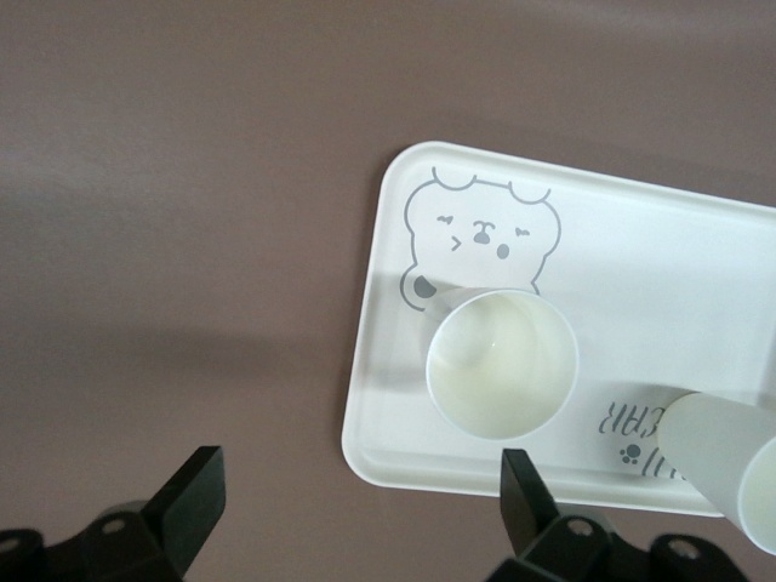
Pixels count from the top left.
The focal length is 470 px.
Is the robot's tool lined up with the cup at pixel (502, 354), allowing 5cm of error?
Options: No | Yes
No
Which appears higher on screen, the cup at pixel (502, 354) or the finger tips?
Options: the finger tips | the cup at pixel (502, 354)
the cup at pixel (502, 354)
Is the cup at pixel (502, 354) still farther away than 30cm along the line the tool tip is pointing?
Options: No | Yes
No
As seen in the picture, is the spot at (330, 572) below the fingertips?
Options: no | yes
yes
